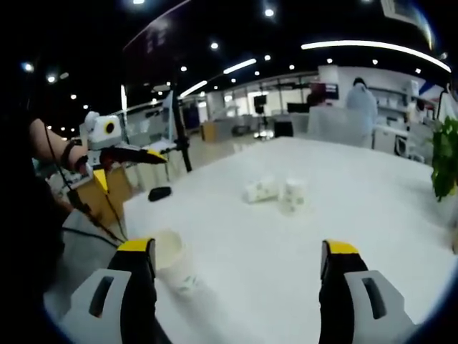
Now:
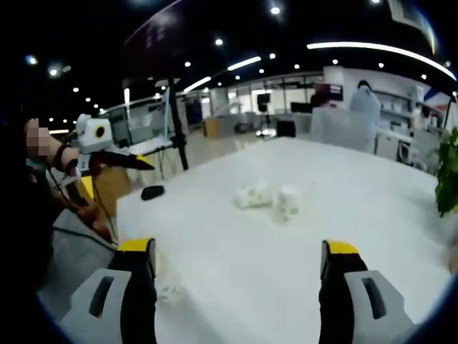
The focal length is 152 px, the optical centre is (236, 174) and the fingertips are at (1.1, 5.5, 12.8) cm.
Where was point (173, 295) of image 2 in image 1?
[193, 287]
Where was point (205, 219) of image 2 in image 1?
[216, 215]
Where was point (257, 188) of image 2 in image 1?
[264, 182]
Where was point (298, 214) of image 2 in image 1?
[304, 204]
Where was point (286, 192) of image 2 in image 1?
[292, 183]
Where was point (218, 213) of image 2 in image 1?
[228, 208]
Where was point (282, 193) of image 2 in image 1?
[288, 184]
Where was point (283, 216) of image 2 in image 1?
[289, 207]
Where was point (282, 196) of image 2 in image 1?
[288, 187]
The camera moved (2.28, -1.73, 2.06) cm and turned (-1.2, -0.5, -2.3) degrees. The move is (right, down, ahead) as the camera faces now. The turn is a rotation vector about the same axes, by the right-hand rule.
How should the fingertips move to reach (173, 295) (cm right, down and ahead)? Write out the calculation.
Match in image 1: (193, 287)
Lens distortion: too large to triangulate
Depth ≈ 16.0 cm
Right of the camera ≈ -9.6 cm
Down from the camera ≈ 18.4 cm
From the fingertips = (right, down, depth) − fingertips = (-9.6, 18.4, 16.0) − (1.1, 5.5, 12.8) = (-10.7, 12.9, 3.2) cm
Between the fingers? no
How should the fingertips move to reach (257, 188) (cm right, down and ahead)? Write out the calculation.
Match in image 1: (264, 182)
Lens distortion: small
Without the rotation = (264, 182) rotated by (1.2, 0.5, 2.3) degrees = (265, 180)
Parallax in x = 265 − 257 = 8 px, too small to triangulate
Depth ≈ 37.2 cm
Right of the camera = (x − centre x) × depth ÷ focal length = (257 − 236) × 37.2 ÷ 152 = 5.1 cm
Down from the camera = (y − centre y) × depth ÷ focal length = (188 − 174) × 37.2 ÷ 152 = 3.4 cm
From the fingertips = (right, down, depth) − fingertips = (5.1, 3.4, 37.2) − (1.1, 5.5, 12.8) = (4.0, -2.1, 24.4) cm
Between the fingers? no
